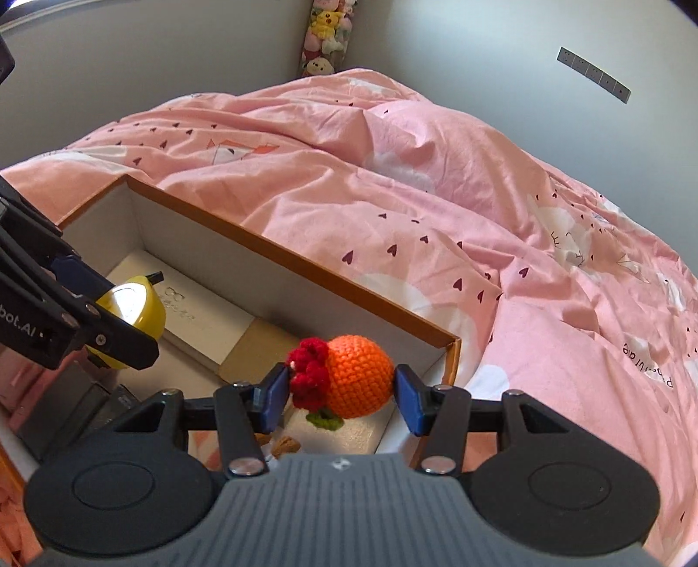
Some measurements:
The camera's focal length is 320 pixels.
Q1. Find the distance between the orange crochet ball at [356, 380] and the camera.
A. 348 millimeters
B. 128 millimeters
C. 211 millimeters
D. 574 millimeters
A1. B. 128 millimeters

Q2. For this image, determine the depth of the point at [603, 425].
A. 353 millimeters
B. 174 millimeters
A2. B. 174 millimeters

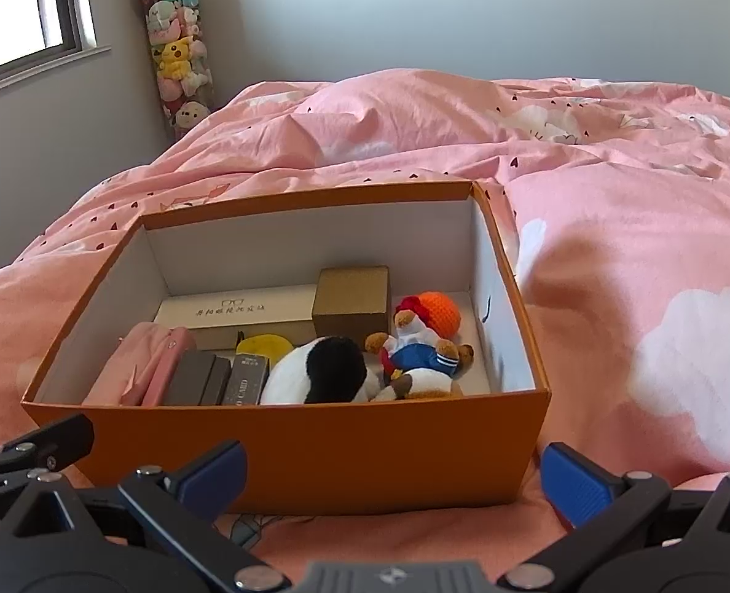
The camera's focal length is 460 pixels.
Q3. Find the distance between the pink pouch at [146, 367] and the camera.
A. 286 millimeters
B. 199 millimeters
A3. A. 286 millimeters

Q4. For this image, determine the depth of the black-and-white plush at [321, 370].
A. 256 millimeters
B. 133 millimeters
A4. A. 256 millimeters

